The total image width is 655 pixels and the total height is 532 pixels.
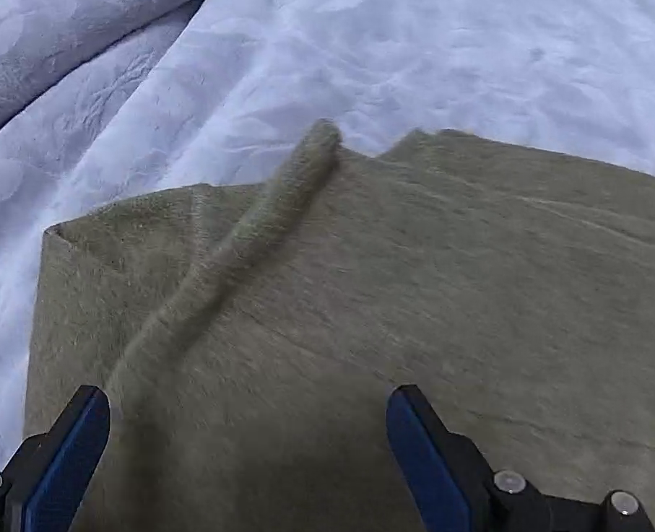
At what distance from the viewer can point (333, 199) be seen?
17.6cm

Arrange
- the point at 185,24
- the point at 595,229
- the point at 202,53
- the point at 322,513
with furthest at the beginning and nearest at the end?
the point at 185,24 → the point at 202,53 → the point at 595,229 → the point at 322,513

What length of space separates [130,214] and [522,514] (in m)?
0.178

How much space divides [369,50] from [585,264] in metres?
0.141

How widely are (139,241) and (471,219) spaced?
0.134 meters

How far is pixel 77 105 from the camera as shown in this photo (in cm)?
22.3

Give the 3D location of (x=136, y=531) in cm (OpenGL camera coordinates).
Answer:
(-6.4, -9.5, -12.6)

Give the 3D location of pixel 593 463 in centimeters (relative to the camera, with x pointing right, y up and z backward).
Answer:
(10.0, -6.8, -12.8)

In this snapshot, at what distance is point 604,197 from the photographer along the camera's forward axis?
0.160 meters

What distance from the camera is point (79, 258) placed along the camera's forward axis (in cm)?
16.2

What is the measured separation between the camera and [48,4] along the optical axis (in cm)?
19.6

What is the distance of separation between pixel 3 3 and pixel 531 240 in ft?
1.061

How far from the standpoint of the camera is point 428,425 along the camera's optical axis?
97 millimetres

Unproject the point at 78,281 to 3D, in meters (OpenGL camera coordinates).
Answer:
(-0.100, -0.006, -0.159)

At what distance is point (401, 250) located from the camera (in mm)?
165

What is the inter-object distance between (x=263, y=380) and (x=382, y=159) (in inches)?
3.91

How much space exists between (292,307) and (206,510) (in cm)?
7.9

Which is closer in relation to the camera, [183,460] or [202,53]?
[183,460]

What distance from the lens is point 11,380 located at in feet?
0.546

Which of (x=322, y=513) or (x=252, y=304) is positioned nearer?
(x=322, y=513)

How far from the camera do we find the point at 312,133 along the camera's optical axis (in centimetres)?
18.5

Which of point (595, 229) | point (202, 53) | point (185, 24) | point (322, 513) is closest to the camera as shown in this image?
point (322, 513)

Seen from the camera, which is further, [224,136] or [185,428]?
[224,136]
